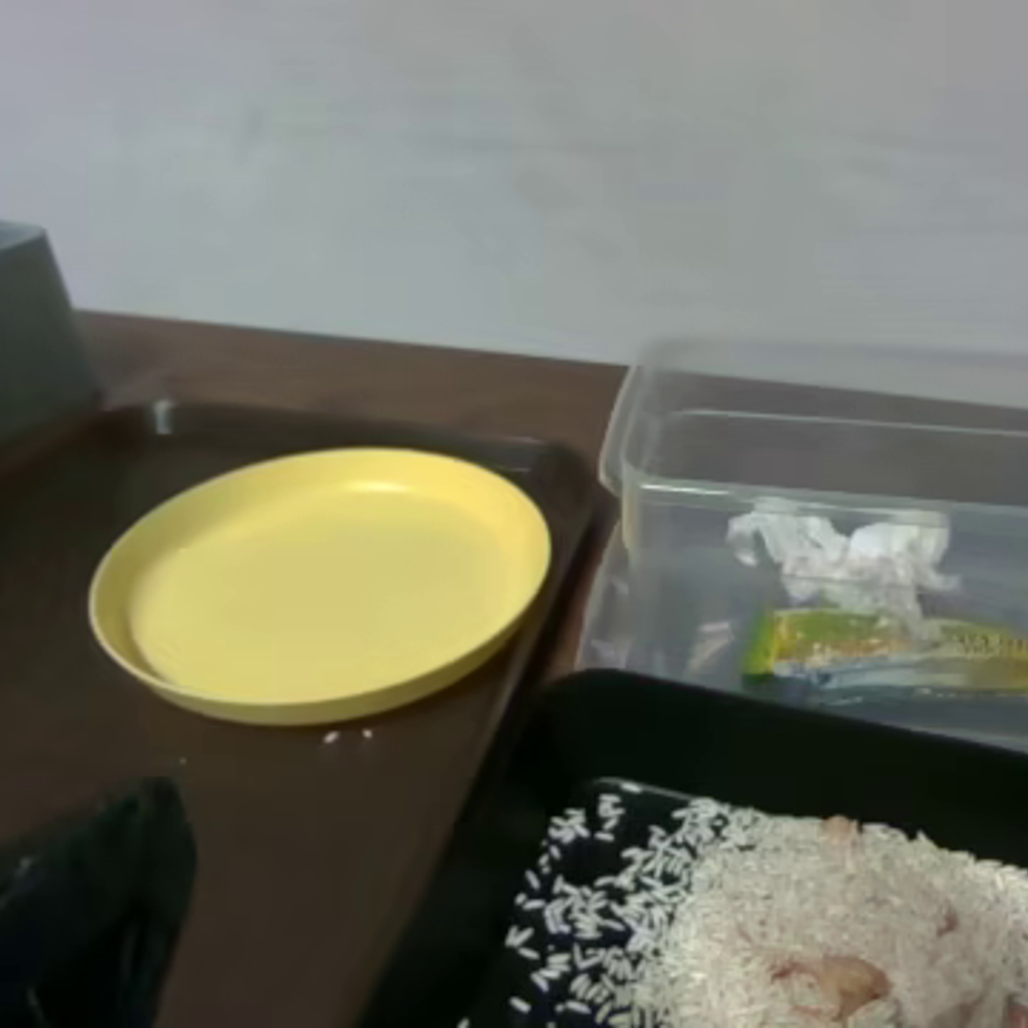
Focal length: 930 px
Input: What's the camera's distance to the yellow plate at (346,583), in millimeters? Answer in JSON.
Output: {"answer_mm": 400}
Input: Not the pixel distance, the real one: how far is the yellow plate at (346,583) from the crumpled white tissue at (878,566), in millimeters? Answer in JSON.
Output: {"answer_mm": 223}
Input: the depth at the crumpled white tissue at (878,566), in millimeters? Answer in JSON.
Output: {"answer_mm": 370}
